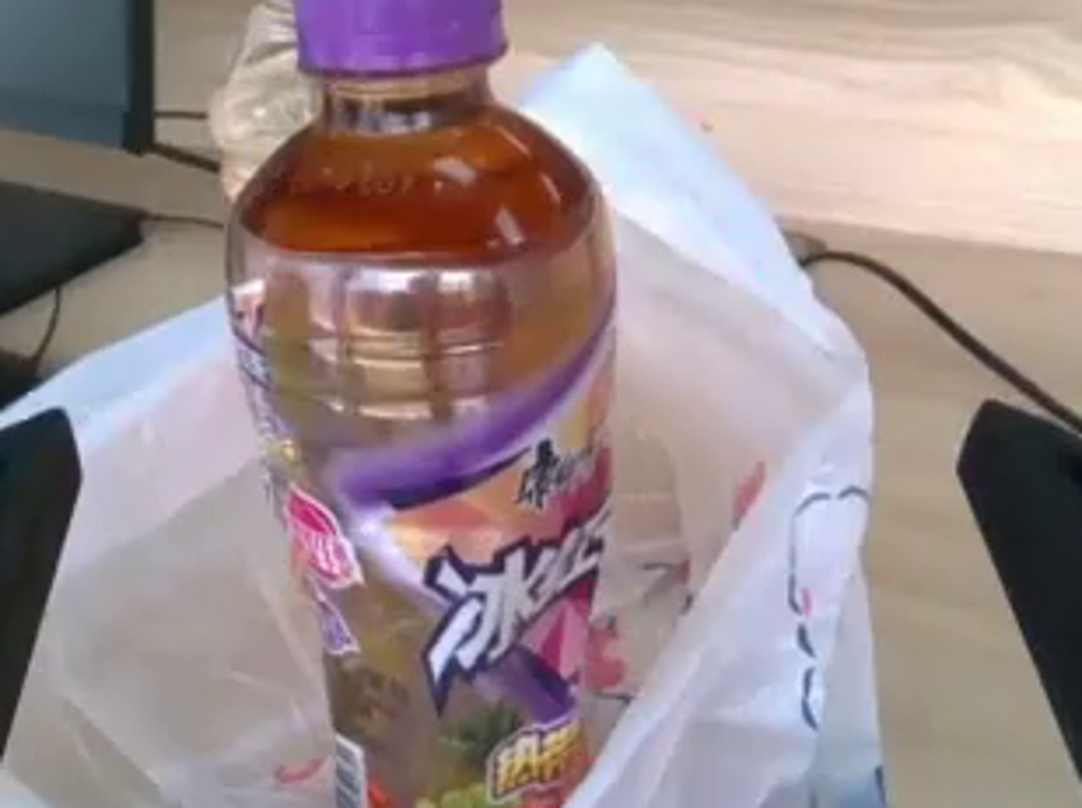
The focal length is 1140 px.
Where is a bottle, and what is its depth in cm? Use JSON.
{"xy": [421, 229], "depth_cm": 15.2}
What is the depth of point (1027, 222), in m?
0.535
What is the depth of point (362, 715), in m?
0.211
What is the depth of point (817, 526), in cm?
27.7
